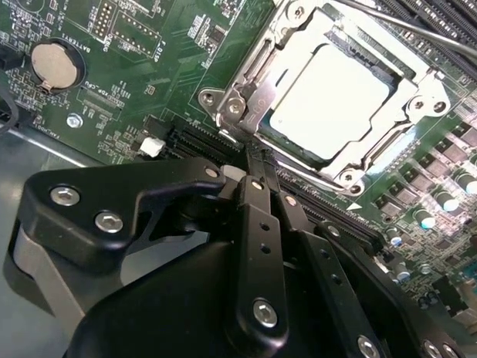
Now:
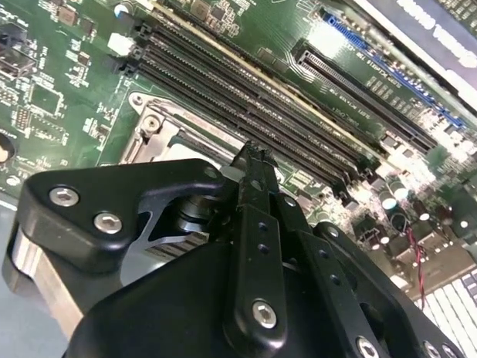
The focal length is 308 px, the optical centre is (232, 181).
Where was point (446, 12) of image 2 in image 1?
out of view
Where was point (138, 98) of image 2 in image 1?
out of view
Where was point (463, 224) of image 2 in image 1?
out of view
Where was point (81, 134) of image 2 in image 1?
[184, 42]
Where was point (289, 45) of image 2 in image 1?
out of view
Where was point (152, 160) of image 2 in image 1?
[283, 75]
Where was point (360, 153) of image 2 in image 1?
out of view
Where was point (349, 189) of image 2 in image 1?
out of view
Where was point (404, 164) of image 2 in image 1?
out of view
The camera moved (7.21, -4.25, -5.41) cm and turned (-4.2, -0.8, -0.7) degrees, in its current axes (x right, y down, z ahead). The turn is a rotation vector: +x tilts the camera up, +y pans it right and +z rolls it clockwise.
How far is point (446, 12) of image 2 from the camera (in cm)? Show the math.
Match in image 1: out of view, so can't triangulate
Estimated depth ≈ 7.5 cm
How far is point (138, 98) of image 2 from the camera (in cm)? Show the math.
Match in image 1: out of view, so can't triangulate
Estimated depth ≈ 16.7 cm
